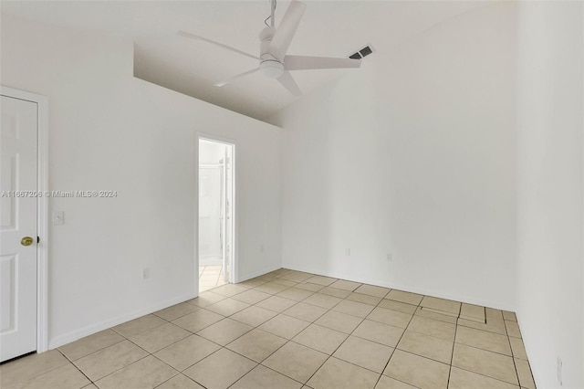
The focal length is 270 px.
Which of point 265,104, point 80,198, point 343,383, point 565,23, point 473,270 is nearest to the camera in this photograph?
point 565,23

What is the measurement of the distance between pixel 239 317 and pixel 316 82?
371 centimetres

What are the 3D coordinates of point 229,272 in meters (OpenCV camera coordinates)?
(-1.00, 1.25, 4.32)

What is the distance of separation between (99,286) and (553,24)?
4099 mm

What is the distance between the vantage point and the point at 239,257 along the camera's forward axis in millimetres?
4277

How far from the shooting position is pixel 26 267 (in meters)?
2.28

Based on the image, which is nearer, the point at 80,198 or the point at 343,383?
the point at 343,383

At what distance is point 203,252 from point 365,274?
10.5 ft

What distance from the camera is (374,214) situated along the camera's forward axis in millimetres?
4141

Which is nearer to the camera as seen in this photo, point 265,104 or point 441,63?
point 441,63

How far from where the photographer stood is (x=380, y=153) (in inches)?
161

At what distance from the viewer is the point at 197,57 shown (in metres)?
3.31

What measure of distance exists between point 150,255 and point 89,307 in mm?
718

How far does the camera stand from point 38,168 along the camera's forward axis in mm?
2340

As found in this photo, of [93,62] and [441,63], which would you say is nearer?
[93,62]

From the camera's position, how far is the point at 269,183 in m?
4.91

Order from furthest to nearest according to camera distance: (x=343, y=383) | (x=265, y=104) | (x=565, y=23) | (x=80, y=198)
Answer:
(x=265, y=104), (x=80, y=198), (x=343, y=383), (x=565, y=23)

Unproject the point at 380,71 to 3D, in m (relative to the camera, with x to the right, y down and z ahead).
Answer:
(1.35, -1.86, 4.08)

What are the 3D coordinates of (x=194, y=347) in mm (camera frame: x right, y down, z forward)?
(-875, 1376, 2430)

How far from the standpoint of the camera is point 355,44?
3584mm

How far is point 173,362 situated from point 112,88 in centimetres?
271

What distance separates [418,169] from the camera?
378cm

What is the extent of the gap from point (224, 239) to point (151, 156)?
1718mm
